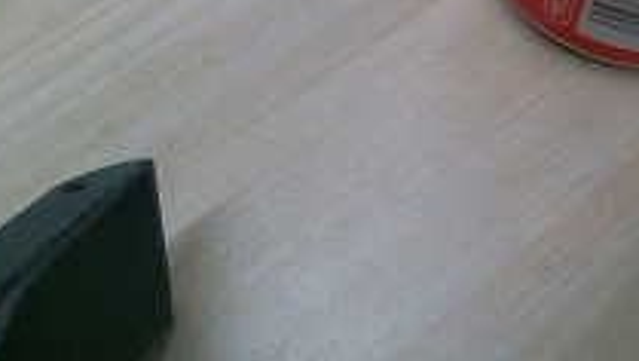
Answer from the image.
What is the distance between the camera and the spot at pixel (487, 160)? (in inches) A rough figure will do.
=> The spot at pixel (487, 160) has a depth from the camera of 4 in.
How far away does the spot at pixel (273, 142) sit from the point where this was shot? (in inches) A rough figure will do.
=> From where the picture was taken, the spot at pixel (273, 142) is about 4 in away.
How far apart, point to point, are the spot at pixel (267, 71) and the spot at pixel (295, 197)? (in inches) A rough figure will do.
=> As the crow flies, the spot at pixel (267, 71) to the spot at pixel (295, 197) is 1 in.
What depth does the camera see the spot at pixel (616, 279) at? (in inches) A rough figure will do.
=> The distance from the camera to the spot at pixel (616, 279) is 4 in.
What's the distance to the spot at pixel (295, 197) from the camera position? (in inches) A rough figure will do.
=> The spot at pixel (295, 197) is at a depth of 4 in.
